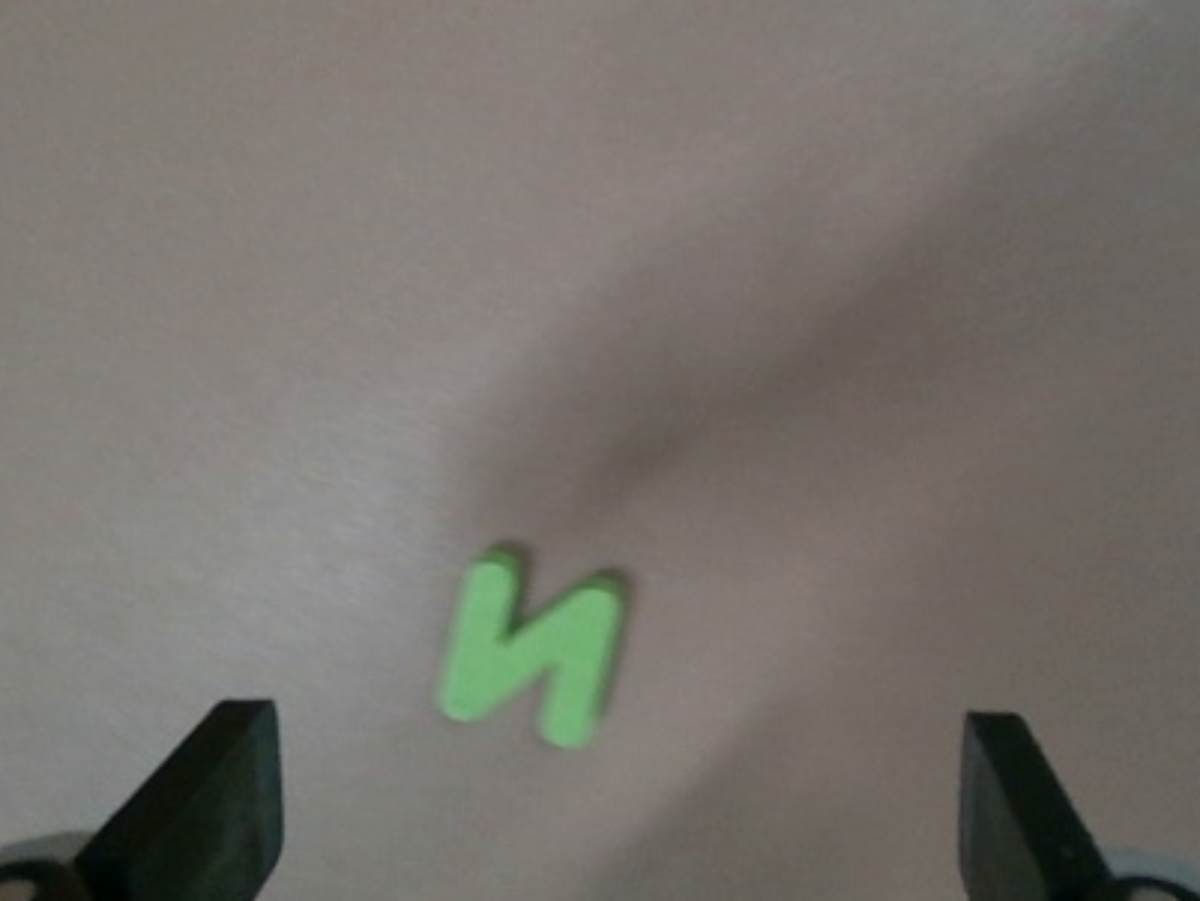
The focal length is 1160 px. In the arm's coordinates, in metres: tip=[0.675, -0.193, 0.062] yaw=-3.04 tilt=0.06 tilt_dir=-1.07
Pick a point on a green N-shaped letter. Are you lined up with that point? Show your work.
Green N-shaped letter: at (501, 654)
Where the gripper would land: (650, 634)
Offset right in the image: about -0.028 m
Offset up in the image: about -0.001 m
Image right, in the arm's axes = (cos(yaw), sin(yaw)) = (cos(-3.04), sin(-3.04)) = (-0.995, -0.101)
Image up, in the arm's axes = (-sin(yaw), cos(yaw)) = (0.101, -0.995)
Move = offset right * image right + offset up * image up = -0.028 * (-0.995, -0.101) + (-0.001) * (0.101, -0.995) = (0.028, 0.004) m
New position = tip + move = (0.675, -0.193) + (0.028, 0.004) = (0.703, -0.189) m
Distance to move = sqrt(0.028^2 + 0.004^2) = 0.028 m
Lined up (within 0.02 m)? 0.028 >= 0.02, so no
